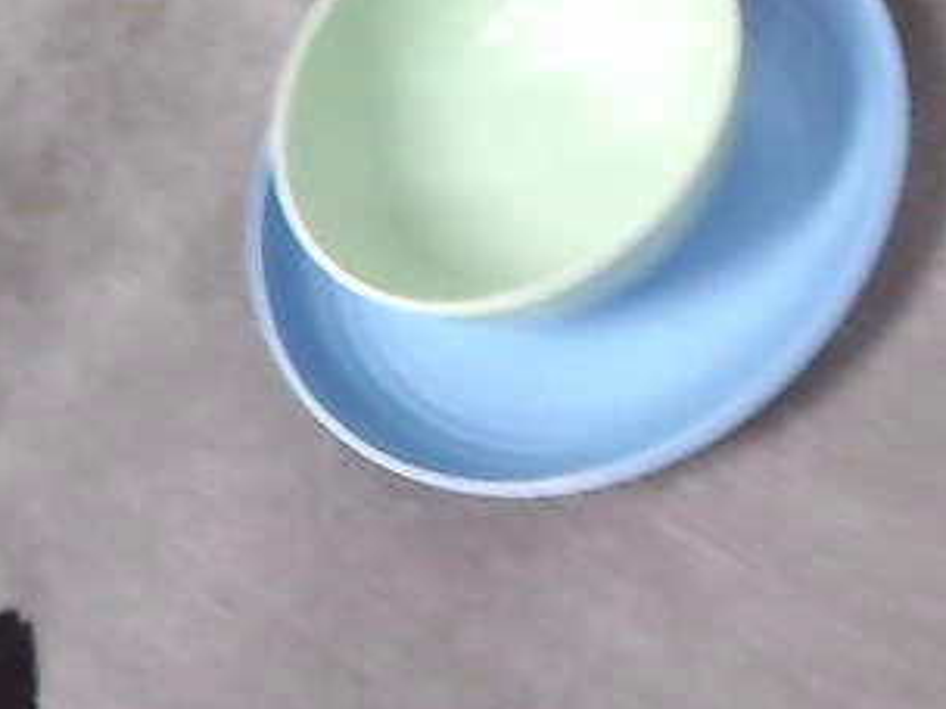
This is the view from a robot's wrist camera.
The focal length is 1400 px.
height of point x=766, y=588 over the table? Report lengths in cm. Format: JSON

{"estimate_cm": 0.0}

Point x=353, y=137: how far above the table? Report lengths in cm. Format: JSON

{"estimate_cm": 3.4}

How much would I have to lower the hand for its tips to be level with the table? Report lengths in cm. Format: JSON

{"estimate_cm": 23.9}

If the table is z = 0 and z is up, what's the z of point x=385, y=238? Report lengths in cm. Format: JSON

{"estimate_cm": 3.2}

